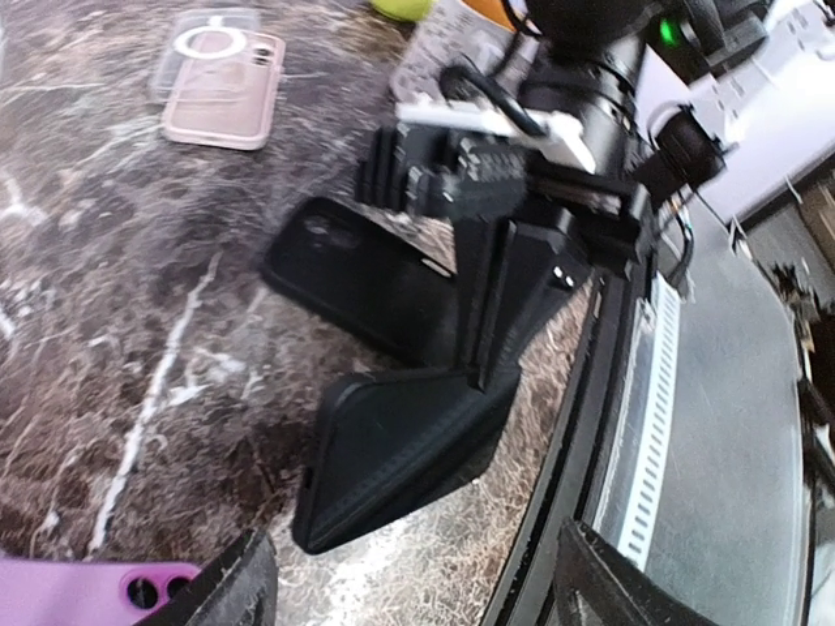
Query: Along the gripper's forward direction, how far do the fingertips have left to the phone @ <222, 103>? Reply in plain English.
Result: 26.5 cm.
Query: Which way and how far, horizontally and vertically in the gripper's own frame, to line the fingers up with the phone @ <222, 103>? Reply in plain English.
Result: Move 14.1 cm to the left and 11.3 cm up.
